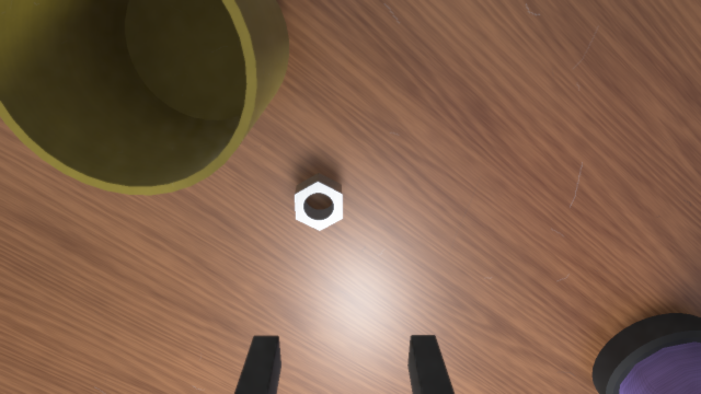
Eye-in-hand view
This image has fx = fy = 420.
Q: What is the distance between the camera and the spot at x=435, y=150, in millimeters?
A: Its depth is about 233 mm.
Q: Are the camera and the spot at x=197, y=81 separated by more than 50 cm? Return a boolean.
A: False
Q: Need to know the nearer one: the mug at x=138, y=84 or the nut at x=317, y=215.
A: The mug.
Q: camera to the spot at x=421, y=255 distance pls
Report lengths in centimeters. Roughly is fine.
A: 26 cm or so.
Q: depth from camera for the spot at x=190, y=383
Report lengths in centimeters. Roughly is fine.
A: It's roughly 30 cm from the lens.
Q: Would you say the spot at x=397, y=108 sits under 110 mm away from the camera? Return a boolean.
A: False
